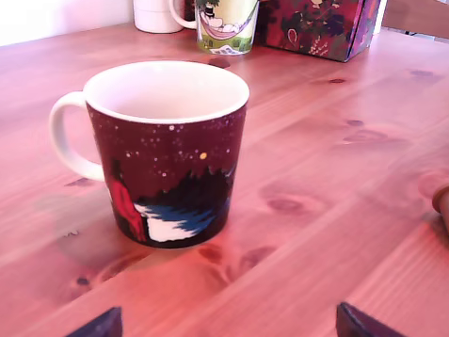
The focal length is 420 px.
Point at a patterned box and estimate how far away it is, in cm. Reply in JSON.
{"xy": [319, 22], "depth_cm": 49.8}
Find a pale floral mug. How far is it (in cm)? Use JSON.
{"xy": [226, 22], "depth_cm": 48.9}
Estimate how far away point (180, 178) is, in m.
0.201
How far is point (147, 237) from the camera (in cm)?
23.1
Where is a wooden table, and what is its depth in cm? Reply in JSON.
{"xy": [0, 231], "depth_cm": 24.4}
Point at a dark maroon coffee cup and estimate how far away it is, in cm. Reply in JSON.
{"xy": [168, 150], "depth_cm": 18.9}
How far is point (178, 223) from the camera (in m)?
0.223
